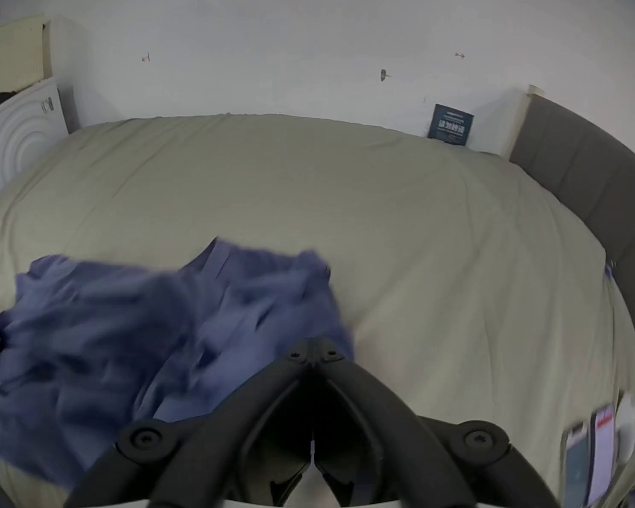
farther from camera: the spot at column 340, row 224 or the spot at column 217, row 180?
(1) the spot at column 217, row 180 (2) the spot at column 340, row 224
(1)
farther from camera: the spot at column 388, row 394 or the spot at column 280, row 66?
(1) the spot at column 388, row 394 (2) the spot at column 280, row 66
(2)
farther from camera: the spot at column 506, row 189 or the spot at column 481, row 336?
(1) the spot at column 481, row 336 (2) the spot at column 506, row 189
(2)
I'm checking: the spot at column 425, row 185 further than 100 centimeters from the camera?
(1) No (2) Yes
(1)
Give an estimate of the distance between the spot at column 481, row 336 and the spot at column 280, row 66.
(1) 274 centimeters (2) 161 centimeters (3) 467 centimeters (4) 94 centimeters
(4)
